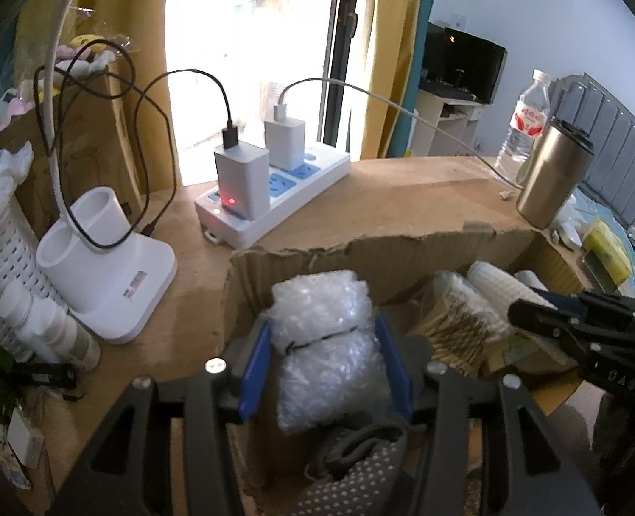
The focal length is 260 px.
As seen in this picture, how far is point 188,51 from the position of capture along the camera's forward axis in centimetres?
108.0

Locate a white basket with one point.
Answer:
[7,276]

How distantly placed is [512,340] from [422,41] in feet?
3.464

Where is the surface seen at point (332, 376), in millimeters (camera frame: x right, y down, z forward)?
(5, 44, 91)

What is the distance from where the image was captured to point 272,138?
0.252 m

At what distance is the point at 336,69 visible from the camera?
887 millimetres

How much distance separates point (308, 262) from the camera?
144 millimetres

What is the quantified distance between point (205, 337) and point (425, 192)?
303mm

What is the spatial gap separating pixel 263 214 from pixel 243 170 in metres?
0.051

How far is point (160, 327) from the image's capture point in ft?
0.551

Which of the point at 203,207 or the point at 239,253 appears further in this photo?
the point at 203,207

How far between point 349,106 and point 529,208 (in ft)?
3.260

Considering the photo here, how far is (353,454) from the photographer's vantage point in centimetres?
7.3

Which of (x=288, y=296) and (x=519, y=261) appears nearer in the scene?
(x=288, y=296)

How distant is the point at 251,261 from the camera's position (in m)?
0.134

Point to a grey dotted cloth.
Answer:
(351, 479)

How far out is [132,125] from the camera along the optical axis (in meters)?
0.240

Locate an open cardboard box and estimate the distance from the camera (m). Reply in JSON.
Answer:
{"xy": [410, 250], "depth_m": 0.154}

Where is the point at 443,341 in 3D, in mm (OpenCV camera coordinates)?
(74, 50, 136)

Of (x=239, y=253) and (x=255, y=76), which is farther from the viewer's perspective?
(x=255, y=76)
